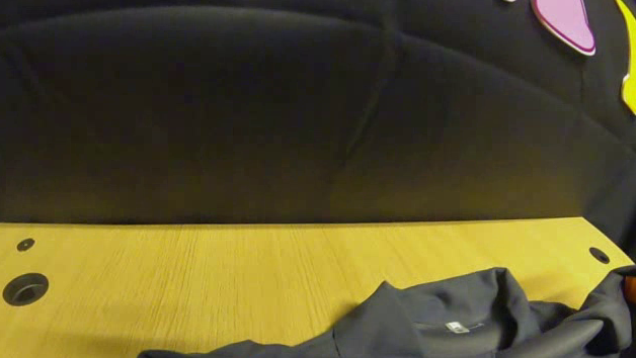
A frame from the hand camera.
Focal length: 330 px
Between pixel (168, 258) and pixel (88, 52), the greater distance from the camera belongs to pixel (168, 258).
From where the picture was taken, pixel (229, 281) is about 279 millimeters away.
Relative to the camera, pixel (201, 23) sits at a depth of 207 millimeters.
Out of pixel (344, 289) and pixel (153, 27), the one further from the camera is pixel (344, 289).
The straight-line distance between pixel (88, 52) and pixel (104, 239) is 239 millimeters.
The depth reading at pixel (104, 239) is 303 millimeters.
